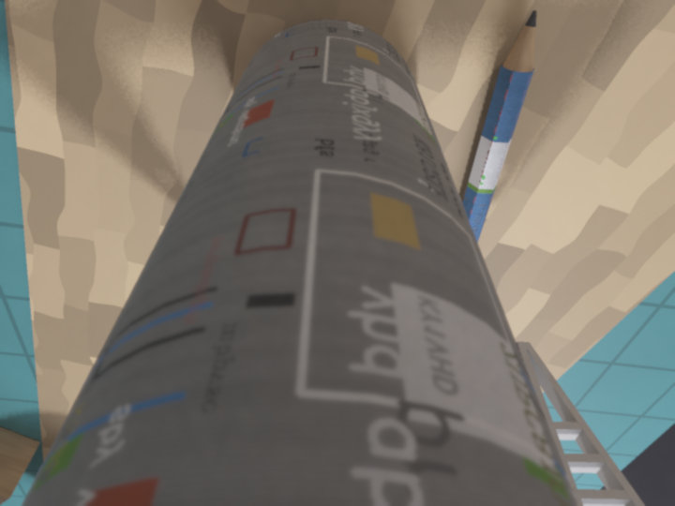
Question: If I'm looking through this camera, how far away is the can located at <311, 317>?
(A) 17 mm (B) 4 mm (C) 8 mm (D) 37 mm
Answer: (D)

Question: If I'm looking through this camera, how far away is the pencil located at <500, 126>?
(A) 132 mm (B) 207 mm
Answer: (A)

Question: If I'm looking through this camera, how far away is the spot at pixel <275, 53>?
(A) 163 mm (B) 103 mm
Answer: (B)

